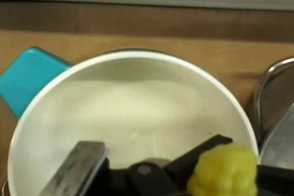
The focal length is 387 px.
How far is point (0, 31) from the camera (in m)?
0.235
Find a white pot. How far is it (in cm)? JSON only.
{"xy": [129, 95], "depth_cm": 24.6}
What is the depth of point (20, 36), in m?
0.237
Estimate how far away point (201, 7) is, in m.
0.233
